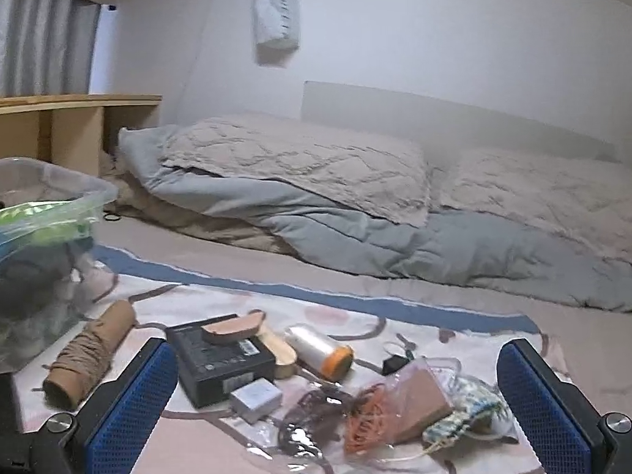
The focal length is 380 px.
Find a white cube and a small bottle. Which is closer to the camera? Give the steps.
White cube: pixel (257, 400), depth: about 35.4 cm
Small bottle: pixel (319, 351), depth: about 43.2 cm
Comparison: 35.4 < 43.2
Closer to the camera: white cube
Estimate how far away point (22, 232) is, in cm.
31.2
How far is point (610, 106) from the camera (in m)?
1.073
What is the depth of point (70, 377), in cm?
30.2
